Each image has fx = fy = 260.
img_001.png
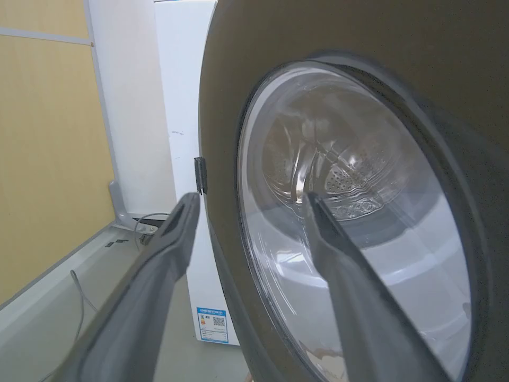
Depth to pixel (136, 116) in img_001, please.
0.992 m
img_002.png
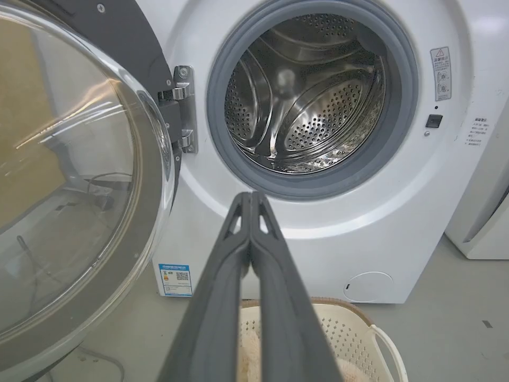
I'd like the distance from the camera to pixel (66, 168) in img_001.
0.861 m
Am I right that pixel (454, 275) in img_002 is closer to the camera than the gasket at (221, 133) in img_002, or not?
No
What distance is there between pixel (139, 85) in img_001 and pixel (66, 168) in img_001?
0.391 m
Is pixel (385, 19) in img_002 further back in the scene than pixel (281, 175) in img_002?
No
